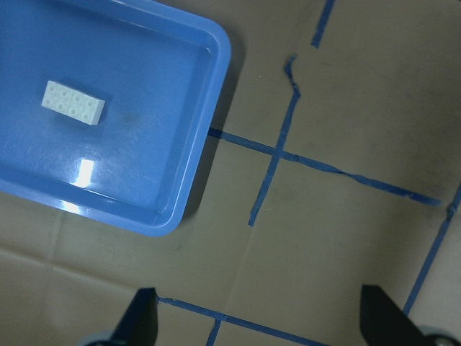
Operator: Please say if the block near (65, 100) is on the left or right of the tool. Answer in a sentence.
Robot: Relative to the end effector, the block near (65, 100) falls on the left.
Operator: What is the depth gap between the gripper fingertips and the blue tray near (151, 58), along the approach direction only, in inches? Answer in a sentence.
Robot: The blue tray near (151, 58) lies ahead of the gripper tips, along the gripper axis, by 10.5 inches.
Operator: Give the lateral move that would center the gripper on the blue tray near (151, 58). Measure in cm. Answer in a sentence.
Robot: To line the gripper up with the blue tray near (151, 58), it needs to move 11.0 centimeters left.
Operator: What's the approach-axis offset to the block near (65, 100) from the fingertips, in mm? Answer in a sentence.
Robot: Looking down the gripper's axis, the fingertips are behind the block near (65, 100) by 254 millimeters.
